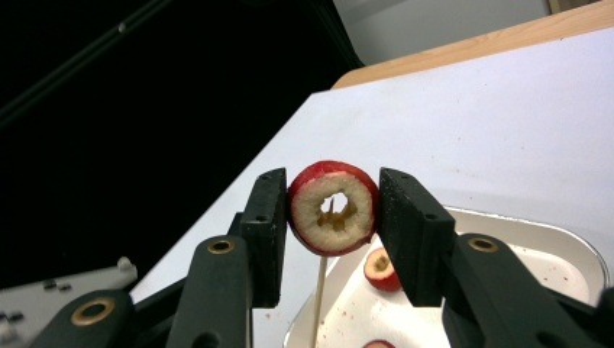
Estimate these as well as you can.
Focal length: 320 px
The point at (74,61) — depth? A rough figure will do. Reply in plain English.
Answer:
The camera is separated from the point at (74,61) by 97 centimeters.
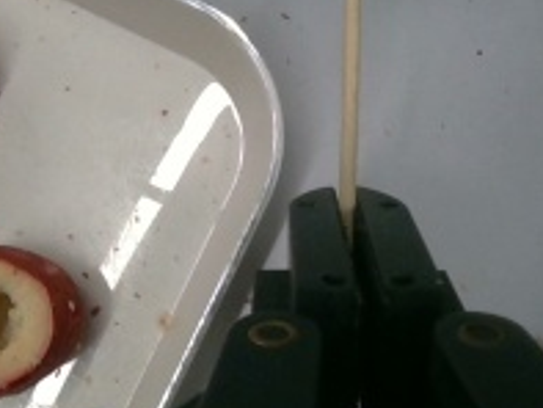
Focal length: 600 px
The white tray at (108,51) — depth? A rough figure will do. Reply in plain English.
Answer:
The camera is separated from the white tray at (108,51) by 14 centimeters.
